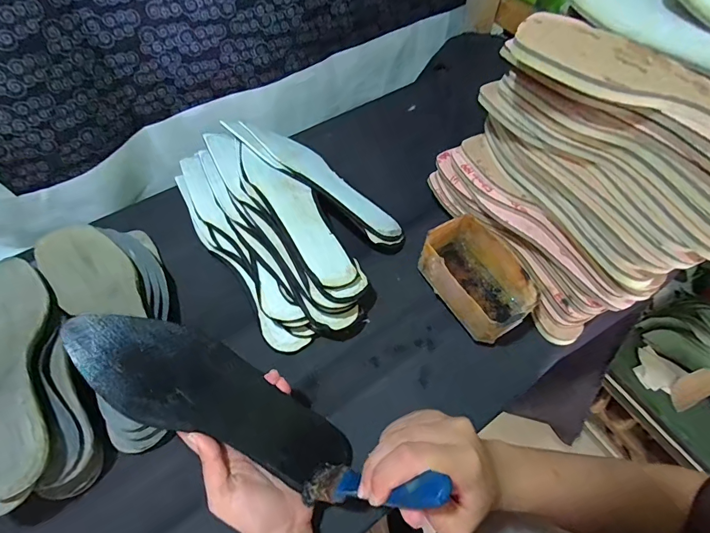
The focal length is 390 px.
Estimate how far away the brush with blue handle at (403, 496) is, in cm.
26.4
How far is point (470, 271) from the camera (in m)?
0.40
